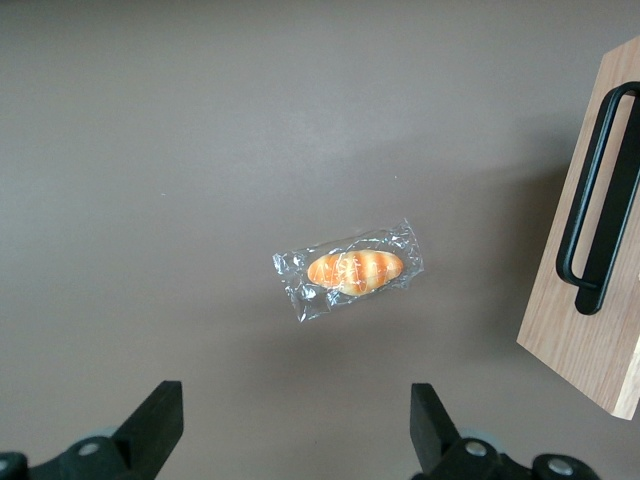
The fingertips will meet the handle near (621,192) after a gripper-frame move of 0.257 metres right, 0.069 metres up and 0.164 metres forward.
